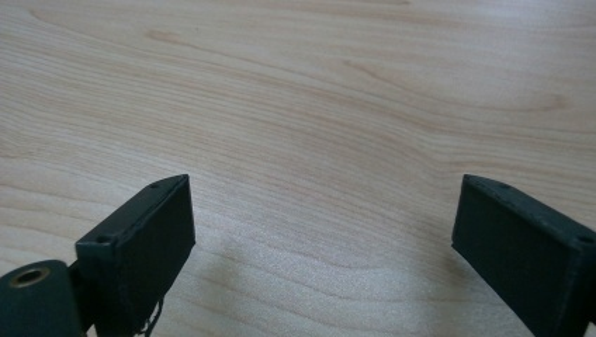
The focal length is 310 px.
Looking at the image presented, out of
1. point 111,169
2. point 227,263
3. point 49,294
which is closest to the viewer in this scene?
point 49,294

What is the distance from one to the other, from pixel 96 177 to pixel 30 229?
0.030 meters

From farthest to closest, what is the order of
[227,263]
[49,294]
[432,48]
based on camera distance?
1. [432,48]
2. [227,263]
3. [49,294]

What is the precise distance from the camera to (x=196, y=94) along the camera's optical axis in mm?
150

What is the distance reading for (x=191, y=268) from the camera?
10.8 cm

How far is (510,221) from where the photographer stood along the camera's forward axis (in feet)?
0.234

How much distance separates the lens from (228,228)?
0.114 meters

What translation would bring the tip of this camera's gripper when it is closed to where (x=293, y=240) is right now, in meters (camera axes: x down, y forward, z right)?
(0.018, -0.002, -0.010)

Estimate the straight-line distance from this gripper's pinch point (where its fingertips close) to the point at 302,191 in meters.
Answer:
0.010

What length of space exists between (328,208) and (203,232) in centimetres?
4.8

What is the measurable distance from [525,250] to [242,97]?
0.123m

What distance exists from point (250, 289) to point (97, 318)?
50 millimetres

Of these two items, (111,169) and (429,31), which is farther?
(429,31)

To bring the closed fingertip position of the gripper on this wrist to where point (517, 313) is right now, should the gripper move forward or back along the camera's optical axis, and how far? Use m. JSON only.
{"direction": "back", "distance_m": 0.041}

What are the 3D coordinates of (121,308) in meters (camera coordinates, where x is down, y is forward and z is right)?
(0.028, 0.060, -0.035)

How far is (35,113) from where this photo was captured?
151 mm

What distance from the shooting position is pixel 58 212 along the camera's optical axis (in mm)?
123

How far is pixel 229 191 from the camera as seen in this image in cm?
12.2

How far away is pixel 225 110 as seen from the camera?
0.144 meters

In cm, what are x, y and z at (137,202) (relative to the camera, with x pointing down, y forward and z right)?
(0.8, 7.4, -3.9)

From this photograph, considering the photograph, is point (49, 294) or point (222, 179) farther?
point (222, 179)

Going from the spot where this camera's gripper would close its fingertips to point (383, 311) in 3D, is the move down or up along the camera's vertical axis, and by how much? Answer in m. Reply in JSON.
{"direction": "down", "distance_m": 0.037}

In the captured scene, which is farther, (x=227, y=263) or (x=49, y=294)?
(x=227, y=263)

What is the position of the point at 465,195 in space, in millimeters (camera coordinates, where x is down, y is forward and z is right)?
(8, 86, 48)

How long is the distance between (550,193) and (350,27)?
122 mm

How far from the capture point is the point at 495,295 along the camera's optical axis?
3.81 inches

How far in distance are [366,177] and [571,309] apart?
0.071 metres
